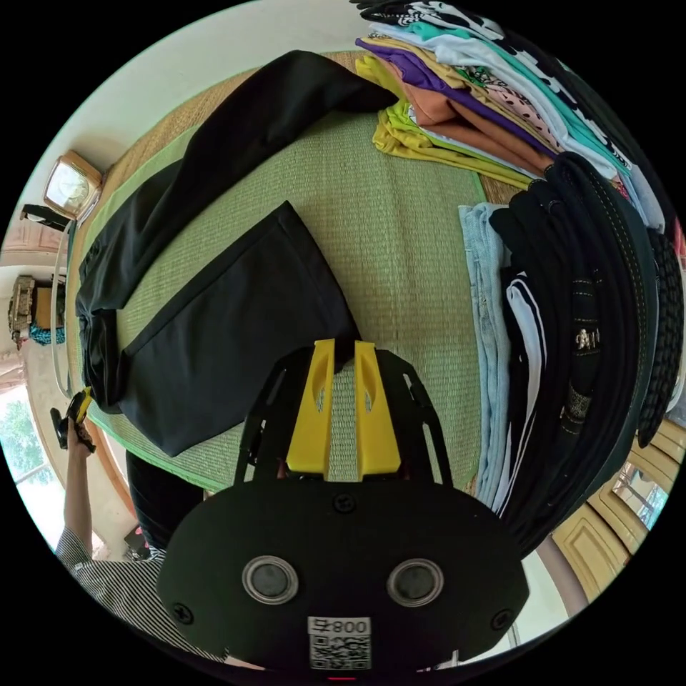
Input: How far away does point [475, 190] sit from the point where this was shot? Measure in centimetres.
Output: About 19.4 cm
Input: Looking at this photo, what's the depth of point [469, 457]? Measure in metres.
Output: About 0.231 m
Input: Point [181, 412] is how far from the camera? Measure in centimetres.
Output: About 25.0 cm
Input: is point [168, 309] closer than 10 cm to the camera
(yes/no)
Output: No
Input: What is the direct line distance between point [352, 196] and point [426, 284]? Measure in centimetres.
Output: About 14.4 cm
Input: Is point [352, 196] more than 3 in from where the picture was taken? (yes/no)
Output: Yes
